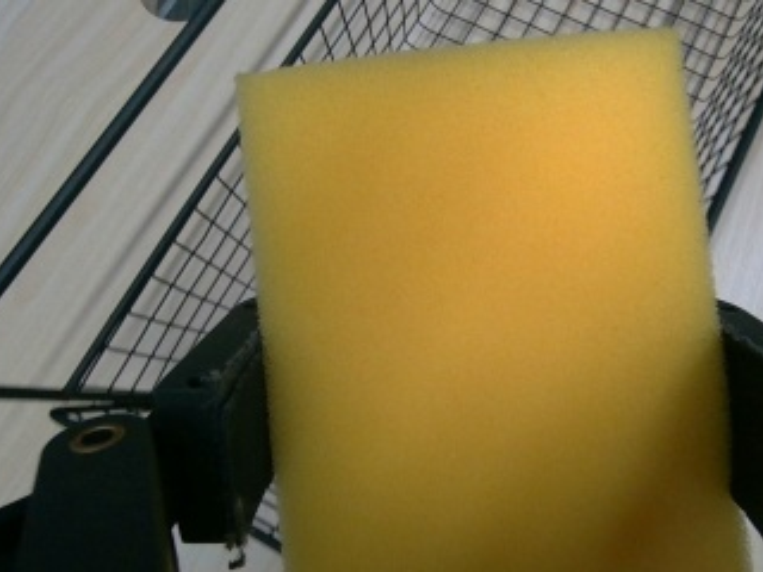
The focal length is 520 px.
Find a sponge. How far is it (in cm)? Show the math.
Location: (480, 311)
Edge pixels: (266, 343), (712, 297)
Span in pixels = √((712 − 266)² + (343 − 297)²) = 448 px
Physical span ≈ 6.7 cm
Depth = focal length × physical span ÷ span in pixels = 520 × 6.7 ÷ 448 = 7.8 cm
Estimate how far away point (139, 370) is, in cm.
22.7
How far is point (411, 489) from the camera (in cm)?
7.3
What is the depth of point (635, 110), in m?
0.072
